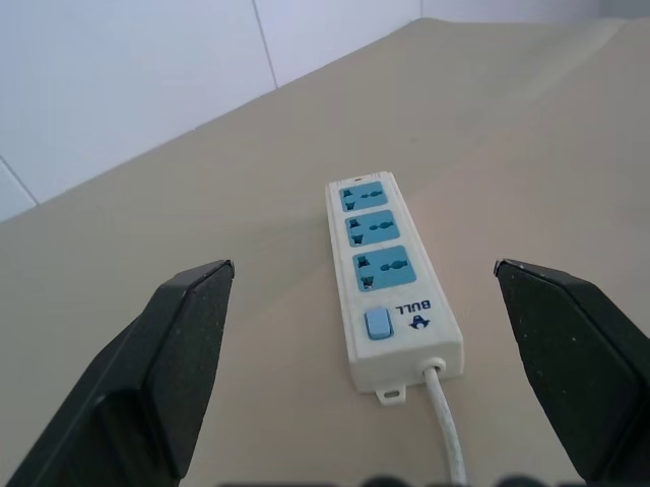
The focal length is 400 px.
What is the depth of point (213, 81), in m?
0.627
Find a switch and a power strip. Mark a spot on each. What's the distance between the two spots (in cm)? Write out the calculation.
Switch: at (378, 319), depth ≈ 19.9 cm
Power strip: at (402, 332), depth ≈ 19.3 cm
Difference across the image ≈ 1.2 cm
Depth difference = 19.9 − 19.3 = 0.6 cm
Total distance = √(difference across the image² + depth difference²) = √(1.2² + 0.6²) = 1.3 cm
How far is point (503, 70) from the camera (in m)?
0.518
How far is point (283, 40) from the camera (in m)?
0.676
